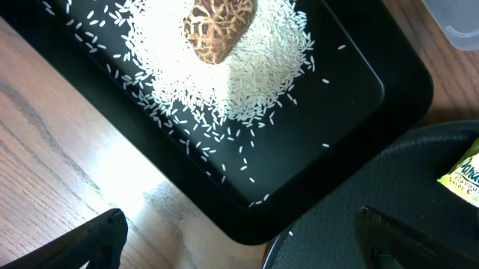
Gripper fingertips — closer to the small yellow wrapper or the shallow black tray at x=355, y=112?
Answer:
the shallow black tray
